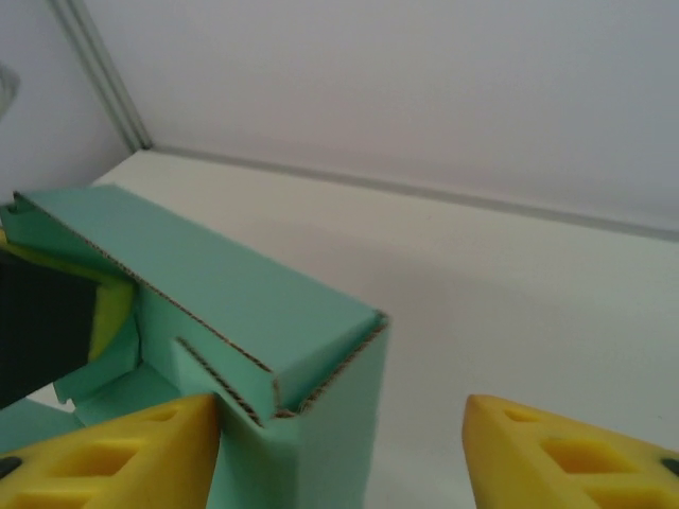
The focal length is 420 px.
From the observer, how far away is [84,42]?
0.624m

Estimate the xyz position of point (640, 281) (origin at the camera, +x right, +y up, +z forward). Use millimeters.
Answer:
(278, -26, 381)

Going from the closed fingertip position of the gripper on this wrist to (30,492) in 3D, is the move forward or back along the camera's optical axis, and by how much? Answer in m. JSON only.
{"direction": "back", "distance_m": 0.037}

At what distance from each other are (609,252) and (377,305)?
0.239 metres

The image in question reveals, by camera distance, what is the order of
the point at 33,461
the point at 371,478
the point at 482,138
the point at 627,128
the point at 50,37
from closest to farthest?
the point at 33,461, the point at 371,478, the point at 627,128, the point at 482,138, the point at 50,37

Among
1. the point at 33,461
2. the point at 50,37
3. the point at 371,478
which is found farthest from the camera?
the point at 50,37

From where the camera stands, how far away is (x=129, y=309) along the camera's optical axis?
0.189 meters

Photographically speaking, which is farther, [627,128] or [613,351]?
[627,128]

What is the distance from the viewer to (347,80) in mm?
531

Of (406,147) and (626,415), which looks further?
(406,147)

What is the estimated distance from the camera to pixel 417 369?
34.7cm

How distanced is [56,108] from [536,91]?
66.5cm

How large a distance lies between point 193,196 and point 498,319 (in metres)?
0.431

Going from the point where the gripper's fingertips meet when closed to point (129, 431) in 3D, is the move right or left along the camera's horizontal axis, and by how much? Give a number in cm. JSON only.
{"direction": "left", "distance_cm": 3.8}

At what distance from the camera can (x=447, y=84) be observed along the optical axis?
47.4 cm

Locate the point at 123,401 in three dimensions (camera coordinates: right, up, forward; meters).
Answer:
(-0.104, -0.070, 0.196)

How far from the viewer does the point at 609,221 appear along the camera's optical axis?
1.500 feet

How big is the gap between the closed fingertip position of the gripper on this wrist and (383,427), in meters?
0.246

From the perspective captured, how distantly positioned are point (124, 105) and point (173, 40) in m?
0.169

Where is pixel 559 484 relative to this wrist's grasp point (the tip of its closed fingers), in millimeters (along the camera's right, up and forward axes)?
(30, 3, -35)

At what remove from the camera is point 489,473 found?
3.17 inches

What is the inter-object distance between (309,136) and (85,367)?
1.613ft

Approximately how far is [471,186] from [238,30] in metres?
0.372

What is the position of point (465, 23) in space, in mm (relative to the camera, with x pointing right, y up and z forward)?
(128, 237, 423)

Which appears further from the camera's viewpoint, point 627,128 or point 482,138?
point 482,138

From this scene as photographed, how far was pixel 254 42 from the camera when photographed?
554mm

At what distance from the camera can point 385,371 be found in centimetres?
35.0
